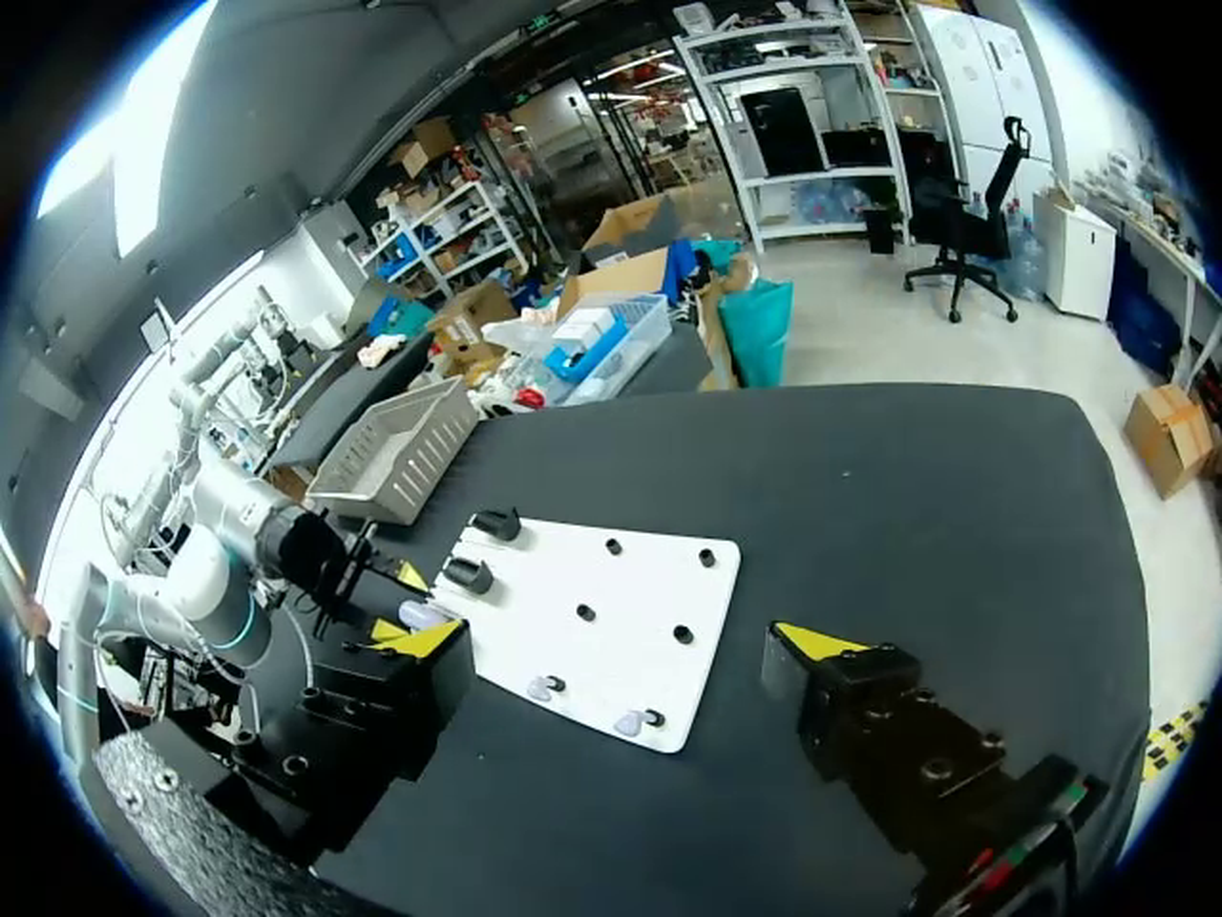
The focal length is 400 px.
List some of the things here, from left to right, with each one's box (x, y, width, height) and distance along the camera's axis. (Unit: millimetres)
- gray plastic basket: [306, 378, 173, 145], 676 mm
- cardboard box: [428, 281, 89, 84], 2595 mm
- white board: [433, 518, 308, 235], 280 mm
- cardboard box: [558, 248, 110, 69], 923 mm
- clear plastic bin: [563, 294, 109, 111], 710 mm
- cardboard box: [582, 193, 100, 76], 1199 mm
- teal bag: [720, 279, 74, 109], 1206 mm

